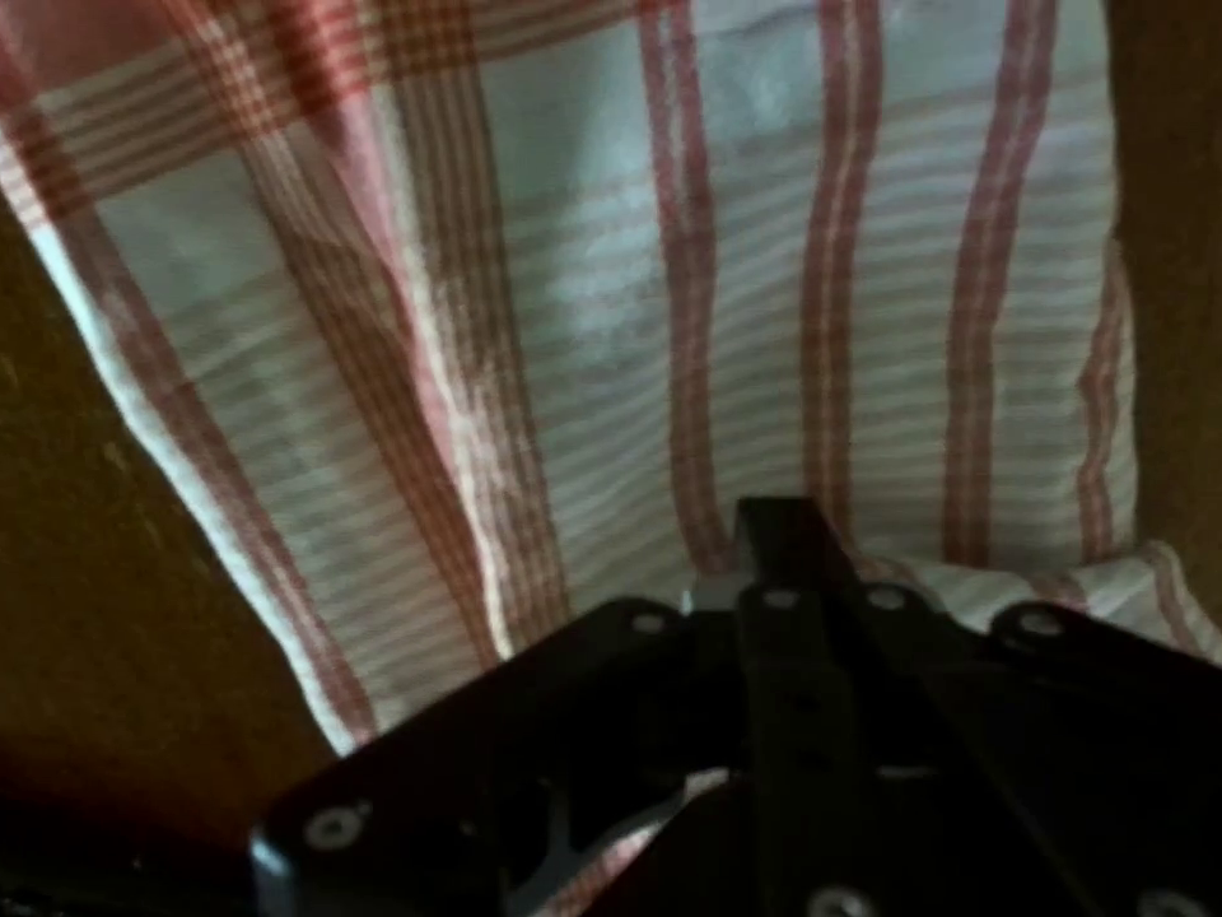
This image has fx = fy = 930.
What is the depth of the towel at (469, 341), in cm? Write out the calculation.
True span: about 20.4 cm
Endpoints: (102, 380), (1124, 274)
Apparent span = sqrt((1124 - 102)^2 + (380 - 274)^2) = 1027 px
Depth = focal length * true span / apparent span = 930 * 20.4 / 1027 = 18.5 cm
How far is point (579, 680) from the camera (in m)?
0.108
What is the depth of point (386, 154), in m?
0.163
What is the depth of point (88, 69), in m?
0.170
